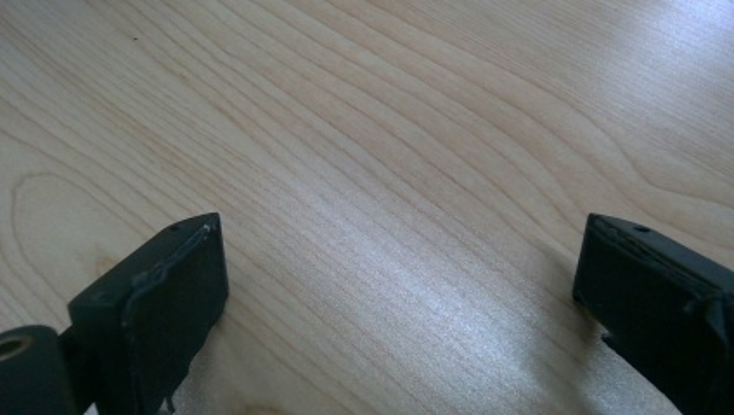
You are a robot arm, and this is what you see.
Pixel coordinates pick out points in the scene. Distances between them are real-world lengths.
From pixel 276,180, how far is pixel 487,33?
Around 9.9 centimetres.

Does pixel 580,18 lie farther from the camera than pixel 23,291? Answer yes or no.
Yes

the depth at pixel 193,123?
12.4 centimetres, roughly.

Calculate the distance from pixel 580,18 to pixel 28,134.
Estimated: 20.4 centimetres.

